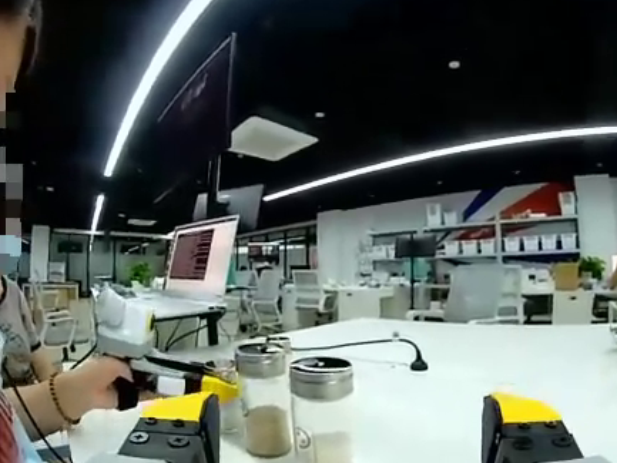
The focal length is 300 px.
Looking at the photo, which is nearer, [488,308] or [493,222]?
[488,308]

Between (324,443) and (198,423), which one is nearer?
(198,423)

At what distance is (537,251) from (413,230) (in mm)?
2247

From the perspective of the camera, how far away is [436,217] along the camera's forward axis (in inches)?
198.57

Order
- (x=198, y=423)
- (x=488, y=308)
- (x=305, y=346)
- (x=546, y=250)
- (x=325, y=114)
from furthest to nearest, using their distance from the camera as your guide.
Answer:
(x=546, y=250) > (x=325, y=114) > (x=488, y=308) > (x=305, y=346) > (x=198, y=423)

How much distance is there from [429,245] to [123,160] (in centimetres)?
467.9

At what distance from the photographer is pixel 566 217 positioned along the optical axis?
135.71 inches

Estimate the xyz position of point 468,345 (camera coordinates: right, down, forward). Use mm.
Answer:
(430, 308, 694)

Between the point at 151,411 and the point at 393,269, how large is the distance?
535.6 cm

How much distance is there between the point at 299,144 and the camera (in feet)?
11.960

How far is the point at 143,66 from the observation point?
216.3 cm

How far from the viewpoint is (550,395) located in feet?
0.970

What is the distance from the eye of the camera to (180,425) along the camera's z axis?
7.2 centimetres

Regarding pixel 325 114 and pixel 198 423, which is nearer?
pixel 198 423

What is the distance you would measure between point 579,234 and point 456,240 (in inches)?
88.15

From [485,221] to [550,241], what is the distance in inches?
48.32

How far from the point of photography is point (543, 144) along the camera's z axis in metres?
3.273

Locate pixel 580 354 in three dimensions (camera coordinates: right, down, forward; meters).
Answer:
(0.609, 0.266, 0.428)

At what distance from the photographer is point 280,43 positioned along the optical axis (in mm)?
2031

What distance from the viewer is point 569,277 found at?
1914 millimetres

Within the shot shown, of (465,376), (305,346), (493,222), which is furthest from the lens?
(493,222)

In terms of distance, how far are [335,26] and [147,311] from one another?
2226mm

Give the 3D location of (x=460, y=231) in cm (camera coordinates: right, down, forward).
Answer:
(268.9, -4.3, 487.1)
